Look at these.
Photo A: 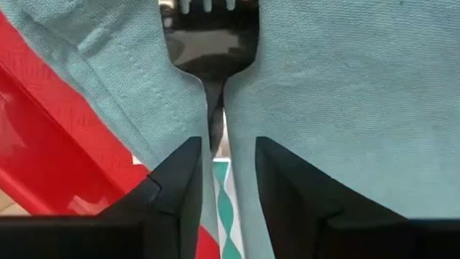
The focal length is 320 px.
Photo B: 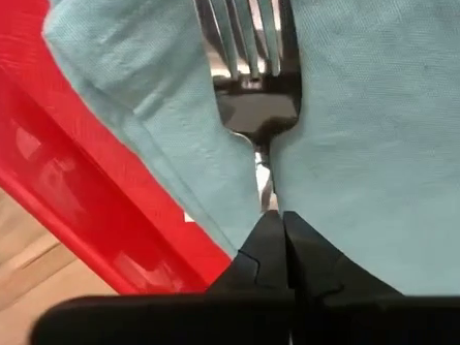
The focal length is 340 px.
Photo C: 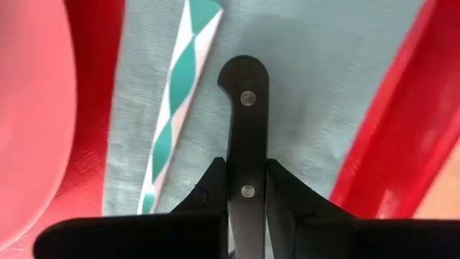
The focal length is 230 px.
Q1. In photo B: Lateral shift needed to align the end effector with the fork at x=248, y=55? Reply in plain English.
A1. It's 0.5 in to the left.

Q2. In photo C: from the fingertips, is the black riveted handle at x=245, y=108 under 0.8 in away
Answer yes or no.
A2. no

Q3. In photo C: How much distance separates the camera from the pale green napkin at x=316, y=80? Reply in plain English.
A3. Maybe 4.2 in.

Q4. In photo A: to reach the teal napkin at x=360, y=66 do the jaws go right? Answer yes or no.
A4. yes

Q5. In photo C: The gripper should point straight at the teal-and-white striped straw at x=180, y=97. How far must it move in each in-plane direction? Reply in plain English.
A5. Slide 1.4 in to the left and 1.3 in up.

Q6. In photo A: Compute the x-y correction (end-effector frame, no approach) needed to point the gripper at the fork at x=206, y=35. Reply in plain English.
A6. Go 0.4 in to the left and 1.6 in up.

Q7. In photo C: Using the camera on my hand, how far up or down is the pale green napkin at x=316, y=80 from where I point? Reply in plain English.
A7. 1.6 in up.

